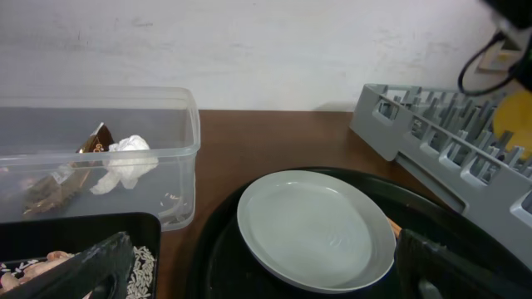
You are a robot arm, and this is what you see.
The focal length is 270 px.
Question: does the tool need to go right to center on the plate at x=314, y=227
Answer: yes

Question: If I wanted my jaws lined up with the round black tray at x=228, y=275, how far would I slide sideways?
Answer: left by 3.8 centimeters

Question: Which way, up or down in the wrist camera picture, should the jaws move so they point straight at the round black tray?
Answer: down

Question: How far ahead along the tool axis is the round black tray from the TCP?
Answer: 11.6 centimeters

Question: How much more must the gripper move forward for its fingers to be level with the plate at x=314, y=227?
Answer: 19.3 centimeters

